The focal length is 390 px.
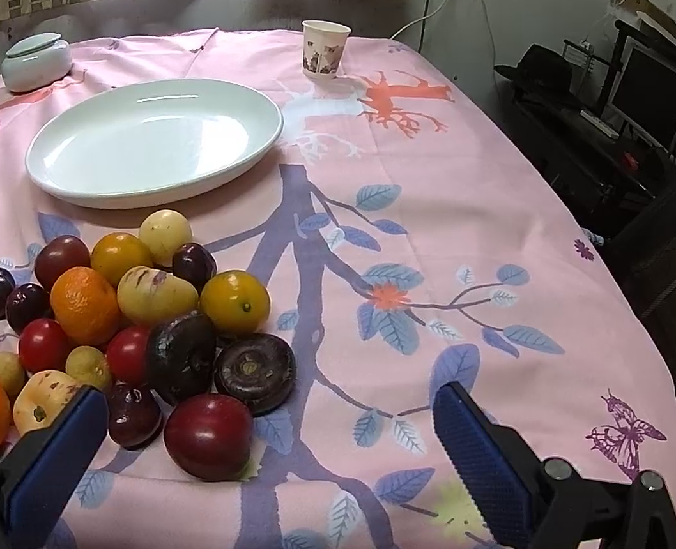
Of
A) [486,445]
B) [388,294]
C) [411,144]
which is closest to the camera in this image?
[486,445]

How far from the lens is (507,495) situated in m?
0.070

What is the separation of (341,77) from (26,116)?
1.550ft

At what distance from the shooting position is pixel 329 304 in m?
0.245

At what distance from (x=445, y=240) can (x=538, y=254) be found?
0.292 feet

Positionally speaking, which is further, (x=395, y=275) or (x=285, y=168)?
(x=285, y=168)

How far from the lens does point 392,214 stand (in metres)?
0.320

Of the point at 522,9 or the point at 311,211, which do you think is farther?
the point at 522,9

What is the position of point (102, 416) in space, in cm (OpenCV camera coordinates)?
(-6.6, 4.2, 9.3)

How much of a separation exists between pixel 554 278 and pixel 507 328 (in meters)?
0.084

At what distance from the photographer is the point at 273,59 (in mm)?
585

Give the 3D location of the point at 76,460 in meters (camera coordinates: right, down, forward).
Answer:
(-0.063, 0.048, 0.074)

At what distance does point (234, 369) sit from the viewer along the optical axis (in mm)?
186

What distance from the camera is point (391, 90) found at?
0.514 meters

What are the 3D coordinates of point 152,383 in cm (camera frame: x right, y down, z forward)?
(-8.7, 5.3, 16.7)

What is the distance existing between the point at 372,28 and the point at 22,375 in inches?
52.23

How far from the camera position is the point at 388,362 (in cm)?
21.7

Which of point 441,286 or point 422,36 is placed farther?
point 422,36

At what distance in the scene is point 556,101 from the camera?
38.88 inches

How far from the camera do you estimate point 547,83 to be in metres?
1.041

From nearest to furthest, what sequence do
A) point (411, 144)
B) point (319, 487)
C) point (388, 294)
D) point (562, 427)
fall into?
1. point (319, 487)
2. point (562, 427)
3. point (388, 294)
4. point (411, 144)

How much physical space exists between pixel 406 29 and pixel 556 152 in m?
0.615
